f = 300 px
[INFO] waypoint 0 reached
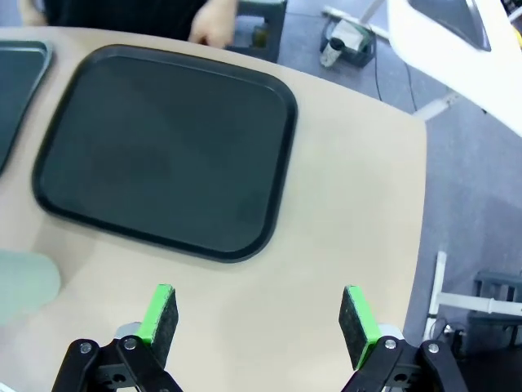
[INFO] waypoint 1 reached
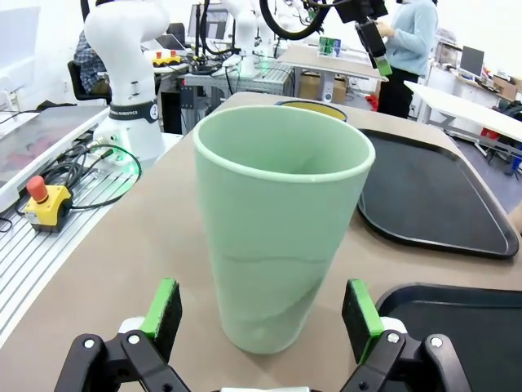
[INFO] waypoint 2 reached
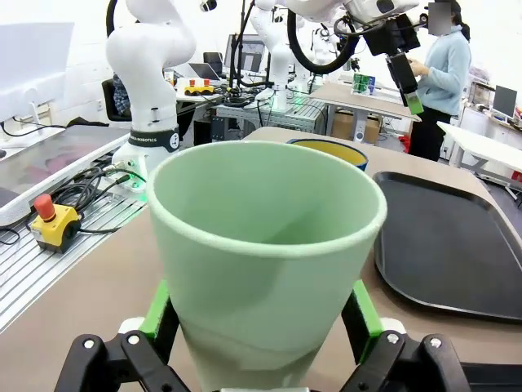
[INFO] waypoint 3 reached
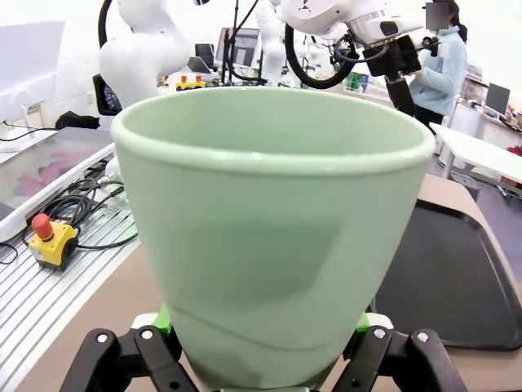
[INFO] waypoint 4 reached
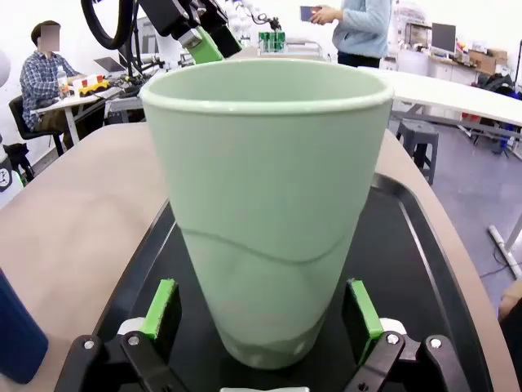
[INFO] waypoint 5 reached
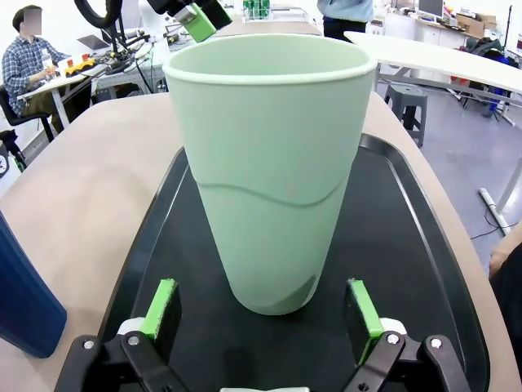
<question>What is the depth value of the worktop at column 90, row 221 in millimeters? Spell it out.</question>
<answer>two hundred seventy-six millimetres</answer>
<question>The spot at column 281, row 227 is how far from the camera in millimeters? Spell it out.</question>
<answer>one hundred twenty-four millimetres</answer>
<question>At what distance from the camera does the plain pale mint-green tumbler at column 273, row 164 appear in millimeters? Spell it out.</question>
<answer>one hundred millimetres</answer>
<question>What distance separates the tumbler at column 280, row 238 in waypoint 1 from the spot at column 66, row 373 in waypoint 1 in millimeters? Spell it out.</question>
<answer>ninety-five millimetres</answer>
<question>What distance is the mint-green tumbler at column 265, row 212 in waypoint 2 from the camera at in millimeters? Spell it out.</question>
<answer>one hundred thirty-four millimetres</answer>
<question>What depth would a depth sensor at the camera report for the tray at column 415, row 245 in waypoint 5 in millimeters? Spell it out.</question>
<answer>two hundred thirty millimetres</answer>
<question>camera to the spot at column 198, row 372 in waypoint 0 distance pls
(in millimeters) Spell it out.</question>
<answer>three hundred thirty-three millimetres</answer>
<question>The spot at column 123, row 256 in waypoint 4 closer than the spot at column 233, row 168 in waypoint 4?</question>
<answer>no</answer>
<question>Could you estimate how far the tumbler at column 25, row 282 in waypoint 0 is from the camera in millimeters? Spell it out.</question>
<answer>two hundred twenty-three millimetres</answer>
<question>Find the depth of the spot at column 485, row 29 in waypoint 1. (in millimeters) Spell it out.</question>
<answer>three thousand sixty-seven millimetres</answer>
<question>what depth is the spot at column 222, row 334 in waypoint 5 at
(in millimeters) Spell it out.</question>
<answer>one hundred eighty-three millimetres</answer>
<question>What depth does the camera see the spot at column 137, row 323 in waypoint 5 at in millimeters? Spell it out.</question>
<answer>one hundred millimetres</answer>
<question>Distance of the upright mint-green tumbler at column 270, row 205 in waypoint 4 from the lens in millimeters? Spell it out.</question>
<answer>seventy-nine millimetres</answer>
